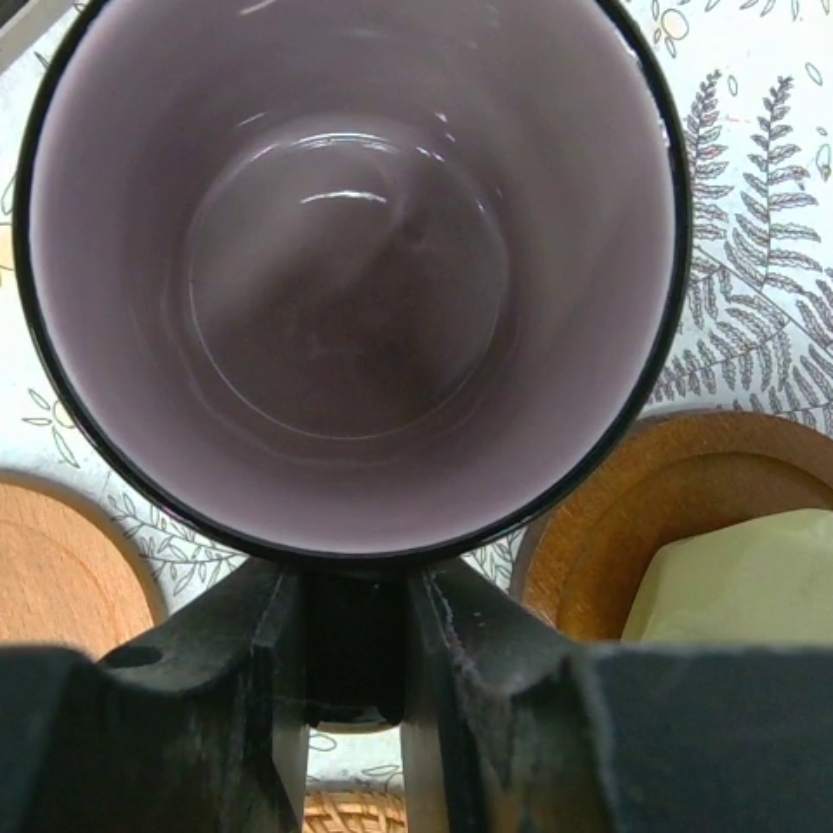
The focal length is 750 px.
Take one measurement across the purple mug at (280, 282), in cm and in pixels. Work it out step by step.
Physical size: about 8.4 cm
Opposite edges: (21, 282), (682, 282)
Size in the image = 682 - 21 = 661 px
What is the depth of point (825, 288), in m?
0.20
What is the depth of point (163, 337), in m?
0.14
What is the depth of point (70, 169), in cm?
10.1
